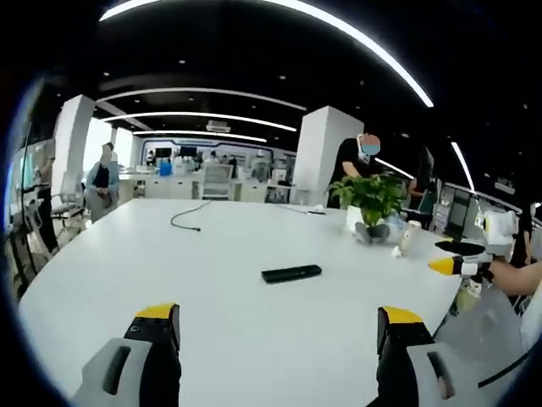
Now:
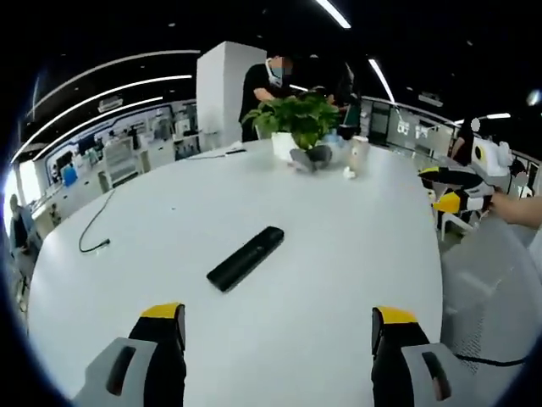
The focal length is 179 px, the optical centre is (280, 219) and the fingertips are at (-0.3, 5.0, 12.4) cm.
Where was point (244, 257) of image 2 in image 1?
[289, 273]
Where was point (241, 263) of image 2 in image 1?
[286, 275]
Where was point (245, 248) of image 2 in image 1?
[292, 269]
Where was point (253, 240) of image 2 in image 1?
[300, 267]
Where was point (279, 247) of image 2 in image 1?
[315, 277]
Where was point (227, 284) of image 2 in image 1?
[271, 280]
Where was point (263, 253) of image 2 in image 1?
[303, 276]
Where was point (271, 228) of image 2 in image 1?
[315, 266]
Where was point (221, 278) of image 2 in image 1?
[269, 276]
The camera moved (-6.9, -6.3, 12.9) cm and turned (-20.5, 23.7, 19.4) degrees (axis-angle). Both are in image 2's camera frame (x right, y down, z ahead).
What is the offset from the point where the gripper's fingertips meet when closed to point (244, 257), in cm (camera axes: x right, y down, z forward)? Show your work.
Match in image 1: (289, 273)
Lens distortion: small
Without the rotation = (289, 273) rotated by (20.5, -23.7, -19.4) degrees = (221, 216)
Disparity in y = 216 − 257 = -41 px
Pixels from centre = 216 − 219 = -3 px
Depth = (focal length × move down − pixels from centre × move ahead) / disparity = (179 × (-6.3) − (-3) × 12.9) / (-41) = (-1127.7 − (-38.7)) / (-41) = -1089 / (-41) = 26.6 cm
Right of the camera ≈ -5.4 cm
Down from the camera ≈ 5.8 cm
From the fingertips = (right, down, depth) − fingertips = (-5.4, 5.8, 26.6) − (-0.3, 5.0, 12.4) = (-5.1, 0.8, 14.2) cm
Would the fingertips close on that exact spot? no
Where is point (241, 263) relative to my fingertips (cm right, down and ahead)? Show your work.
Match in image 1: (286, 275)
Lens distortion: small
Without the rotation = (286, 275) rotated by (20.5, -23.7, -19.4) degrees = (219, 218)
Disparity in y = 218 − 263 = -45 px
Pixels from centre = 218 − 219 = -1 px
Depth = (focal length × move down − pixels from centre × move ahead) / disparity = (179 × (-6.3) − (-1) × 12.9) / (-45) = (-1127.7 − (-12.9)) / (-45) = -1114.8 / (-45) = 24.8 cm
Right of the camera ≈ -5.5 cm
Down from the camera ≈ 6.4 cm
From the fingertips = (right, down, depth) − fingertips = (-5.5, 6.4, 24.8) − (-0.3, 5.0, 12.4) = (-5.2, 1.4, 12.4) cm
Would the fingertips close on that exact spot? no
